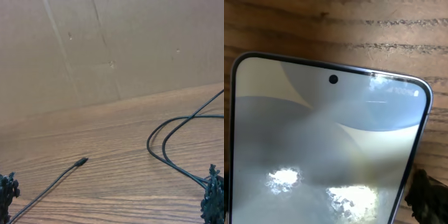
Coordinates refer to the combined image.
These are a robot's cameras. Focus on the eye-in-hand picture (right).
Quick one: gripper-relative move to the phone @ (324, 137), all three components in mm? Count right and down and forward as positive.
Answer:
1, -27, -2
